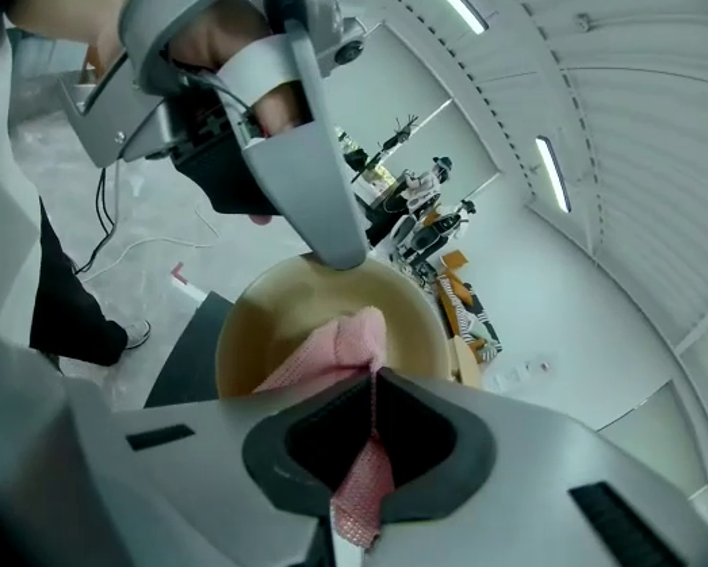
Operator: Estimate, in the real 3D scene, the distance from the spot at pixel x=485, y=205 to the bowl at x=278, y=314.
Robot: approximately 4.5 metres
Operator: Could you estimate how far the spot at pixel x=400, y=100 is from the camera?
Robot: approximately 2.4 metres
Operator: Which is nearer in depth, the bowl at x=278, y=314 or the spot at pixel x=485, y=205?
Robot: the bowl at x=278, y=314
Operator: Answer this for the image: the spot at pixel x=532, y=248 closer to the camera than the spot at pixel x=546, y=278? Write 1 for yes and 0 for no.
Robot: 0
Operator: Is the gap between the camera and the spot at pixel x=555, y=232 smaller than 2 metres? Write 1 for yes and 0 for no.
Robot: 0
